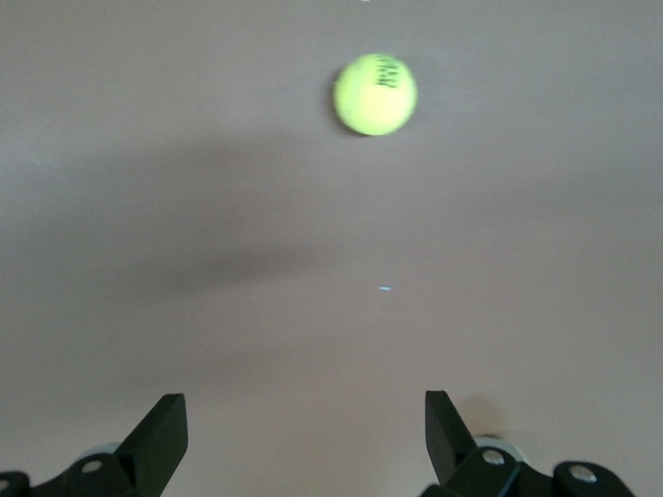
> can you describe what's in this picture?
a yellow-green tennis ball sits on a plain greyish surface, with two black gripper fingers poking in at the bottom.
> Depth difference? point (550, 150) vs. the ball at (375, 94). No need to be exact.
0.09 m
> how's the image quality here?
it's a bit soft and dim, with blurry shadows and faint glare on the surface.
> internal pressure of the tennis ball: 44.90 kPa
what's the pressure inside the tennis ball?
44.90 kPa
> Need depth of point (284, 361) from the camera. No need to be exact.
0.46 m
> Distance of point (156, 349) from the lens? No need to be exact.
0.44 m
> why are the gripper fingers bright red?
they aren't, they're black
